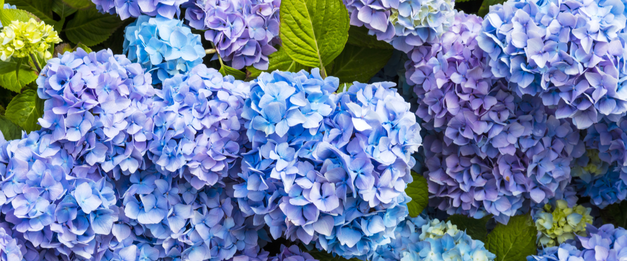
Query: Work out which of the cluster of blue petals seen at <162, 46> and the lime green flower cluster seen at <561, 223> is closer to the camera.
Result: Pretty sure it's the cluster of blue petals.
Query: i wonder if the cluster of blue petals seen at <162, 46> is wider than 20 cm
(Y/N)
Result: N
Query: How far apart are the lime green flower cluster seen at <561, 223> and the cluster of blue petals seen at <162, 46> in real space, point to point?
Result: Roughly 478 mm.
